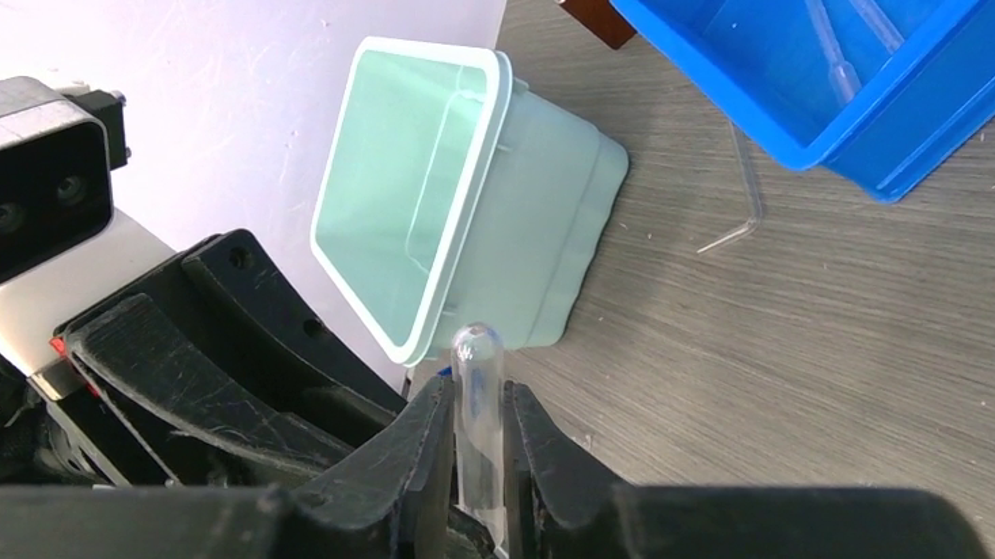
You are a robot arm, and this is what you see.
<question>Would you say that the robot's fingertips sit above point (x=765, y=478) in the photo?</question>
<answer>yes</answer>
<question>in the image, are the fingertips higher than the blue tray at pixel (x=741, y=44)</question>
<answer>no</answer>
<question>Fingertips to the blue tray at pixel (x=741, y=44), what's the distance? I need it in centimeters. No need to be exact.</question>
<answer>34</answer>
